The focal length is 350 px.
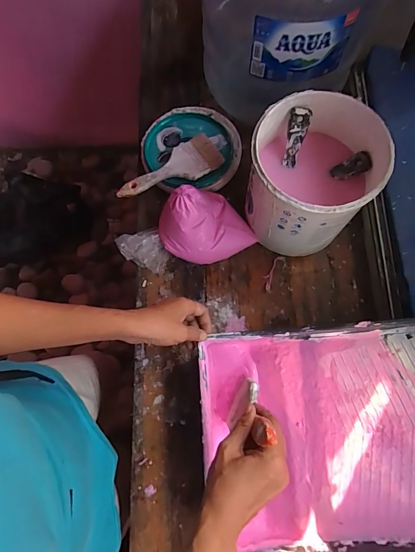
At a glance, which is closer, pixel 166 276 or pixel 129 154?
pixel 166 276

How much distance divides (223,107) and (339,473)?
2.088 feet

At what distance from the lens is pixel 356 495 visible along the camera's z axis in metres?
0.458

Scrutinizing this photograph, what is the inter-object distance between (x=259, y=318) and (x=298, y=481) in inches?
9.33

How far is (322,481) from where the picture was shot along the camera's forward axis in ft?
1.541

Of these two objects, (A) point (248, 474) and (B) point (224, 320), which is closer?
(A) point (248, 474)

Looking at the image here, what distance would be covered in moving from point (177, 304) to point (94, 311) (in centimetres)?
11.0

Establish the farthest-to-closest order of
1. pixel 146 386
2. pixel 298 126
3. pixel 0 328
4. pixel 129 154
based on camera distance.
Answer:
pixel 129 154, pixel 146 386, pixel 298 126, pixel 0 328

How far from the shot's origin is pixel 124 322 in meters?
0.401

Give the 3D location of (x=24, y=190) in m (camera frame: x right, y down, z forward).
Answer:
(-0.639, -0.301, 1.232)

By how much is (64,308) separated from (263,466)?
25.8cm

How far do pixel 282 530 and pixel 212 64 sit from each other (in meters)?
0.758

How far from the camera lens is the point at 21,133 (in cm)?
135.0

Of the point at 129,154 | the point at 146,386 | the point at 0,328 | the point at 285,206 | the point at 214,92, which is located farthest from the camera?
the point at 129,154

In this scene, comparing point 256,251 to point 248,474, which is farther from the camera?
point 256,251

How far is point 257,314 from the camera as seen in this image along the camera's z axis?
58.3 cm

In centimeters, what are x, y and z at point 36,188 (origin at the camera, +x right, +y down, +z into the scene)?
(-60.4, -30.9, 124.6)

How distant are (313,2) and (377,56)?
11.75 inches

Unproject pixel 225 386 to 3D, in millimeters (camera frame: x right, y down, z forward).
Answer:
(28, 170, 539)

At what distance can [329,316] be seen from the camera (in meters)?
0.575

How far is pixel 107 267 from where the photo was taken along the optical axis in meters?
1.436

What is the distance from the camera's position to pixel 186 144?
2.055 feet

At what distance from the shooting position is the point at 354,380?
19.61 inches
